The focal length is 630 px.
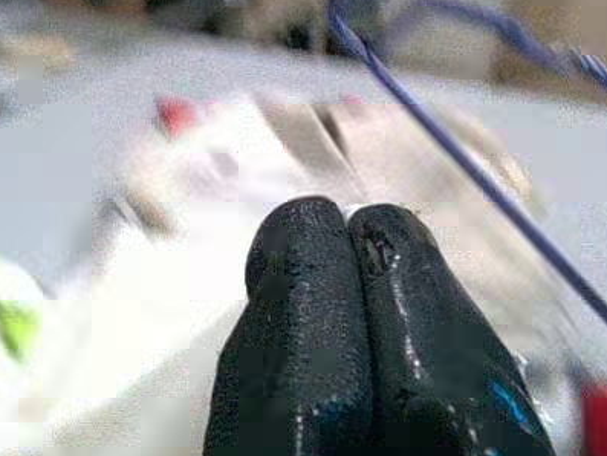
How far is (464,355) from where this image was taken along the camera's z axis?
6.4 cm

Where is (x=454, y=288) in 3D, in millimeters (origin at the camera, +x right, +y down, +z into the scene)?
(18, 7, 75)

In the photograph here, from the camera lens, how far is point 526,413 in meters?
0.062

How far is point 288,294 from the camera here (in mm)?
67

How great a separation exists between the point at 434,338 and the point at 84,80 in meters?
0.892

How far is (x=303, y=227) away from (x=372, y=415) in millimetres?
26

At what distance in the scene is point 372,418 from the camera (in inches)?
2.49

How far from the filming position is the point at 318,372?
2.38 inches

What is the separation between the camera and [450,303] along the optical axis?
0.071 m

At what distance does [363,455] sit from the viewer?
6.3 centimetres

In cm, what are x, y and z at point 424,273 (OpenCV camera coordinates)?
(1.4, 0.5, 7.5)

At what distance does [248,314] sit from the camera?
6.8 centimetres

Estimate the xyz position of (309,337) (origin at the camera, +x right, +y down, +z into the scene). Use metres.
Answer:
(0.001, 0.011, 0.063)

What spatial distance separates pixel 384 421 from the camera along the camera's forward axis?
0.063 metres
